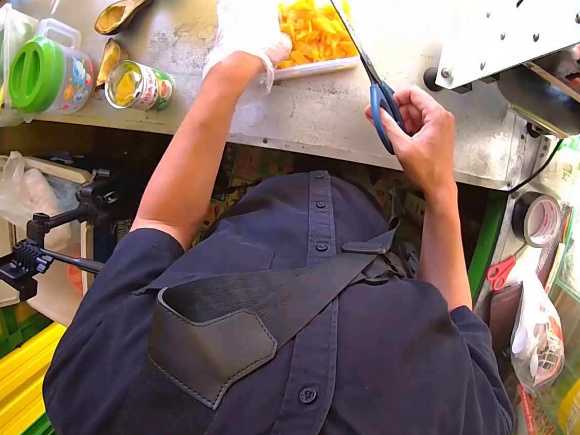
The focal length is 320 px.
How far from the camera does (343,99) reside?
0.464 metres

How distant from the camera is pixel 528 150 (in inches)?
17.40

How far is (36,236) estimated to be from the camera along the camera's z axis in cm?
33.7

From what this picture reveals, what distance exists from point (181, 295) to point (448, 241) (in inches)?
12.04

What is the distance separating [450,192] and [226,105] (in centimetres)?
28.0

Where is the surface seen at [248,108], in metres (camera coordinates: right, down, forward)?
(-0.066, -0.175, 0.483)

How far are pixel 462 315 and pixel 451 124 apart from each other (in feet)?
0.798

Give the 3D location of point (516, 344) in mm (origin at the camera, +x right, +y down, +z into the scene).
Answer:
(410, 242, 428)

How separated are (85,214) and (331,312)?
1.473 ft

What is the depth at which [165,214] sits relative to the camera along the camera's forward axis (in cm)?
34.9

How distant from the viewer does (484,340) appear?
31.1cm

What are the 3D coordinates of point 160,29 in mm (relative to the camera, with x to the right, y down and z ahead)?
(-231, -333, 457)

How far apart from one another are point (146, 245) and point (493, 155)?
21.33 inches

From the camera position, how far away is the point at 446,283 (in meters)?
0.368

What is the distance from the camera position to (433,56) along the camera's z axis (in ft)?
1.406

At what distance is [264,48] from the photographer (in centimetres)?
31.1

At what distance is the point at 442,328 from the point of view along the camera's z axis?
9.28 inches

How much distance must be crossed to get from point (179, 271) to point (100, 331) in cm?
9.0
